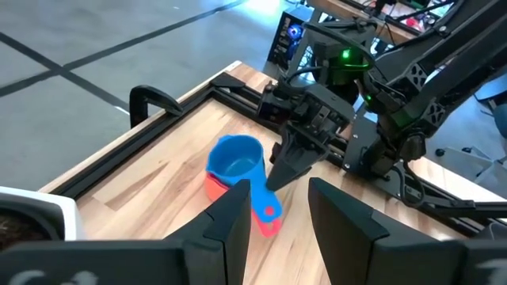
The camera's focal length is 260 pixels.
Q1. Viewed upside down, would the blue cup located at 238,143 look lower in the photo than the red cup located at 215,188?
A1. Yes.

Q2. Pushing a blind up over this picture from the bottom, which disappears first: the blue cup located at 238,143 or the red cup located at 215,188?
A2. The red cup.

